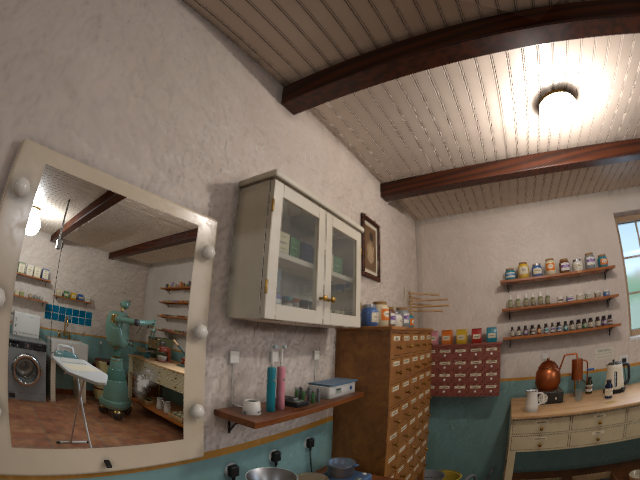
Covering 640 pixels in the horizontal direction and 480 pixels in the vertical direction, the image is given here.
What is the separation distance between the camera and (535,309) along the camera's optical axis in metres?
2.116

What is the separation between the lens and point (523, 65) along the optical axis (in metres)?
1.050

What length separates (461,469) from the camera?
202.1 cm

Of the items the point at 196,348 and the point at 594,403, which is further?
the point at 594,403

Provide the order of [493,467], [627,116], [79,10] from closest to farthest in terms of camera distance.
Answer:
[79,10], [627,116], [493,467]

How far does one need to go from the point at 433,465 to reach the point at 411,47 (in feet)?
9.591

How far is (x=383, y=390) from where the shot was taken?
1255 mm

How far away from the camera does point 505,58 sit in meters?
1.038

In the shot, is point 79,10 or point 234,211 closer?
point 79,10

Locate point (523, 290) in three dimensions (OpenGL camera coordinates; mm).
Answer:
(1627, -404, -2211)

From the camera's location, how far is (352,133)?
5.510 feet

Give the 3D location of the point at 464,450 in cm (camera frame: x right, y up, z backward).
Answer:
(118.2, -172.2, -207.1)

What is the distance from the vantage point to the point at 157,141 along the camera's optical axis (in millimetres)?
786

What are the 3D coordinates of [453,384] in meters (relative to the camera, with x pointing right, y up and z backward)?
(1.013, -1.096, -2.143)

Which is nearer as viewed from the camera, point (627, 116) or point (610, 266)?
point (627, 116)

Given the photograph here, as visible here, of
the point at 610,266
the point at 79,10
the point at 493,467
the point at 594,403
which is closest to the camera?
the point at 79,10

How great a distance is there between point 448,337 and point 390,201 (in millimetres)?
1157

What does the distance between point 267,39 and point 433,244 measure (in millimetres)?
2218

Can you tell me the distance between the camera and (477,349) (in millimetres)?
2125

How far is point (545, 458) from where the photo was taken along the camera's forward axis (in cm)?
168.2

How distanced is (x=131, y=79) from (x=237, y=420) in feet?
3.213

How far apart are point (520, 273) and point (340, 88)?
1.963 meters

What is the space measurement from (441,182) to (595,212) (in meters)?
1.499
